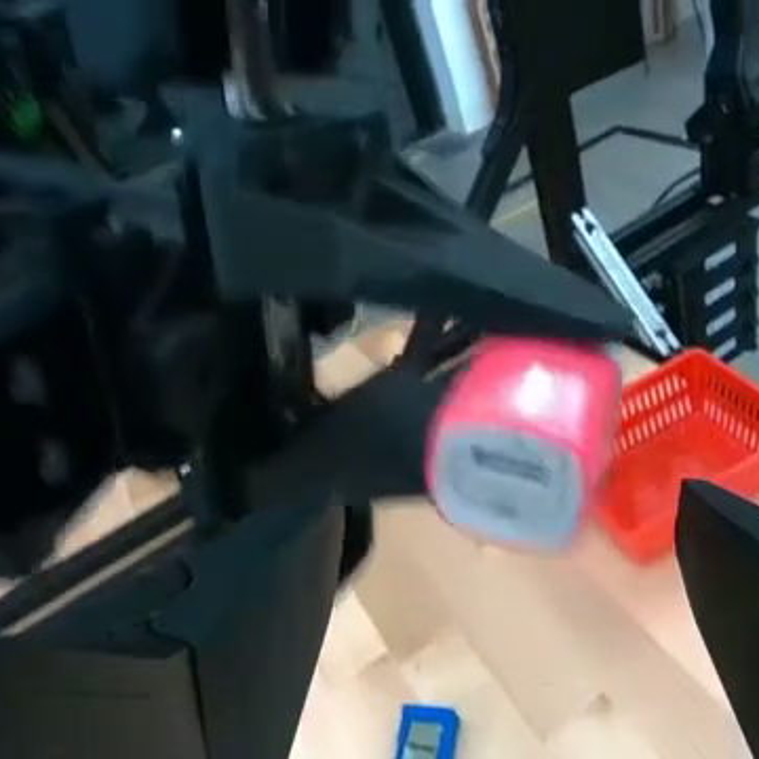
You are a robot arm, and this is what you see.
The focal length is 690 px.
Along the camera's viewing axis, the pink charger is 11.6 centimetres out.
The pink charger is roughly 3.1 centimetres across.
